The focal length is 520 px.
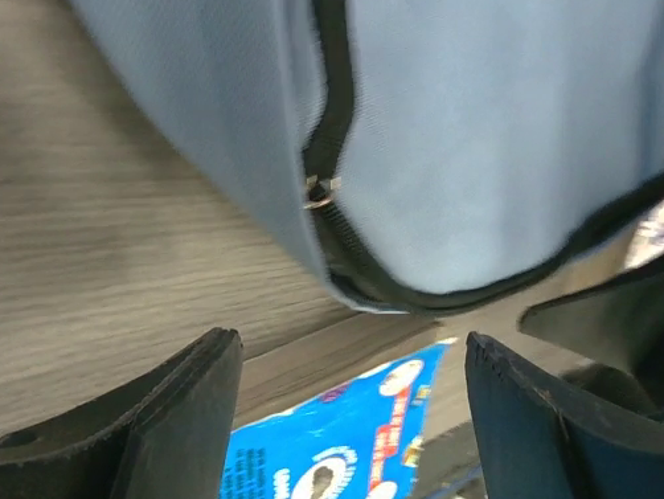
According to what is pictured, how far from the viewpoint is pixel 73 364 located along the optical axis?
0.166 m

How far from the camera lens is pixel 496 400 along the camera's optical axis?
0.366 feet

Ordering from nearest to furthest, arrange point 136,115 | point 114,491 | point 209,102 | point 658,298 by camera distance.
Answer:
point 114,491 < point 209,102 < point 136,115 < point 658,298

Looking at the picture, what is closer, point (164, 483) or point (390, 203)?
point (164, 483)

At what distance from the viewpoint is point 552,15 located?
0.205 metres

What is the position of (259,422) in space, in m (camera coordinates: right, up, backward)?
(-0.026, -0.063, -0.186)

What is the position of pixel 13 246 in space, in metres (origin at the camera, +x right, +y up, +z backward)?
(-0.085, 0.001, -0.144)

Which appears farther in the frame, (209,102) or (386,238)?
(386,238)

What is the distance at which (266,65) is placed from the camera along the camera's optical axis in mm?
106

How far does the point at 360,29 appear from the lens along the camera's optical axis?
14.0cm

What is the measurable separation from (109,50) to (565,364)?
440mm

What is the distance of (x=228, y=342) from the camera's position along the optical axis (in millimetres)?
133

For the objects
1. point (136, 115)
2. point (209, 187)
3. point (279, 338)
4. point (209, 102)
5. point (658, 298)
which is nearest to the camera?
point (209, 102)

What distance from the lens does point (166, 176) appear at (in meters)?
0.162

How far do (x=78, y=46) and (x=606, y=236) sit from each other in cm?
24.0

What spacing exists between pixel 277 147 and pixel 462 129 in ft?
0.281

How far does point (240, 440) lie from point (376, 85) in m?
0.128

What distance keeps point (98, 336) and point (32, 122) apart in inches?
2.66

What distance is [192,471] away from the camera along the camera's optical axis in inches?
4.10

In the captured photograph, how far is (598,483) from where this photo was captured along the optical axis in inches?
2.52

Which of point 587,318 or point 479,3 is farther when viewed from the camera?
point 587,318

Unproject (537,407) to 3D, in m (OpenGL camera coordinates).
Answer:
(0.036, -0.027, -0.086)

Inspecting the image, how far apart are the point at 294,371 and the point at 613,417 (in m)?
0.143
